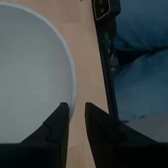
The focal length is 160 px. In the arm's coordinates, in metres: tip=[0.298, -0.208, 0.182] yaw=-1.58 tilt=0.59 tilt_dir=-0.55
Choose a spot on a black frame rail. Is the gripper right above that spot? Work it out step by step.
Black frame rail: at (104, 64)
Going straight down, the gripper lands at: (36, 106)
Offset right in the picture ≈ 0.138 m
Offset up in the picture ≈ 0.084 m
Picture right, in the arm's axes = (cos(yaw), sin(yaw)) = (cos(-1.58), sin(-1.58)) = (-0.009, -1.000)
Picture up, in the arm's axes = (-sin(yaw), cos(yaw)) = (1.000, -0.009)
Move = offset right * picture right + offset up * picture up = 0.138 * (-0.009, -1.000) + 0.084 * (1.000, -0.009) = (0.083, -0.139) m
Goal = tip + move = (0.298, -0.208) + (0.083, -0.139) = (0.381, -0.347) m
Length of the move = sqrt(0.083^2 + (-0.139)^2) = 0.162 m
Lined up (within 0.02 m)? 0.162 >= 0.02, so no
